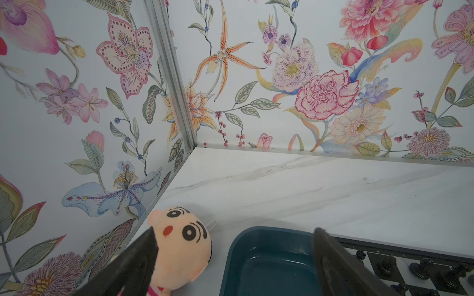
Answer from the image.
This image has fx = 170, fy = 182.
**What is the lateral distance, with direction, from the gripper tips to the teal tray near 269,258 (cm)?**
right by 6.3

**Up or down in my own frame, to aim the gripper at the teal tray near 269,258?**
down

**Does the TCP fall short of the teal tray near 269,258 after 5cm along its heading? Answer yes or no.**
yes

